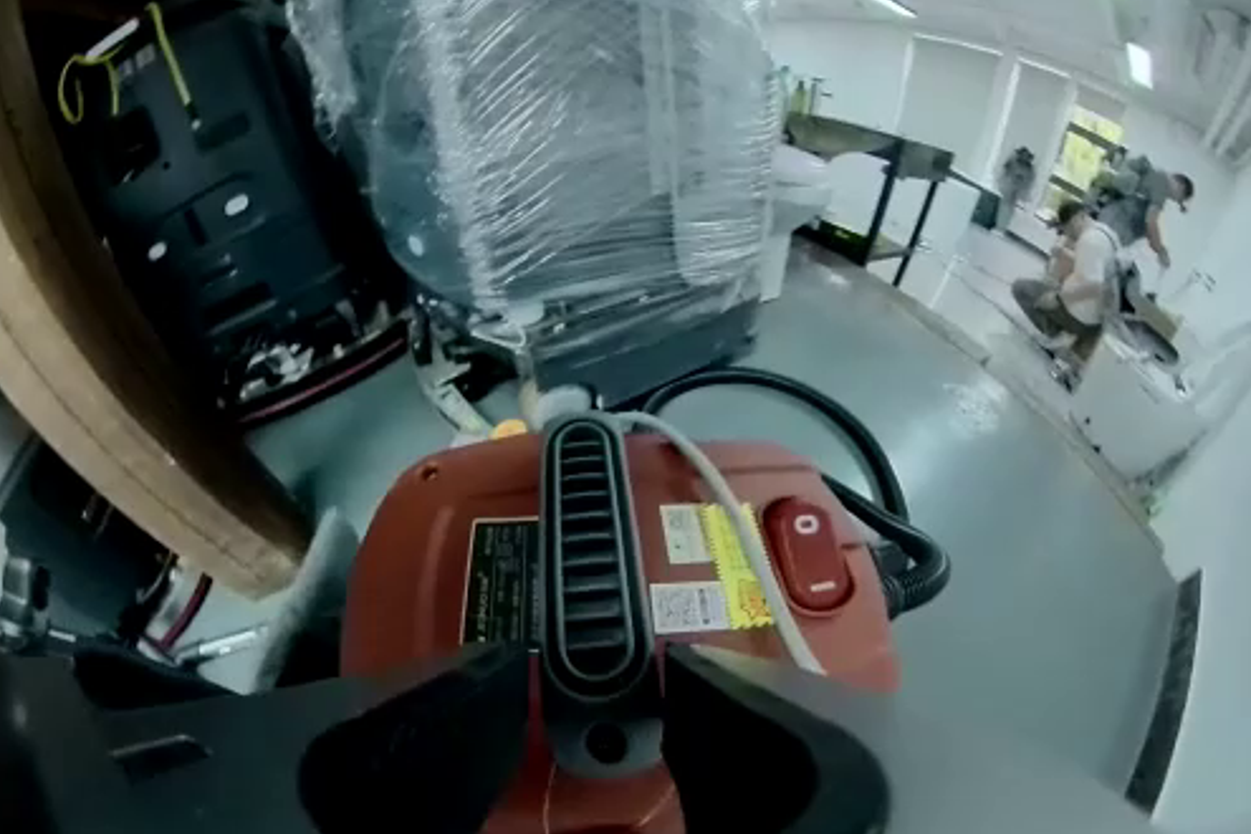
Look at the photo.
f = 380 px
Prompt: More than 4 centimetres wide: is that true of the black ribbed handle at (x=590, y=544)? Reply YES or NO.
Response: NO.

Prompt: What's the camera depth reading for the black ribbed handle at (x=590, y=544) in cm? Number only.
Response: 11.7

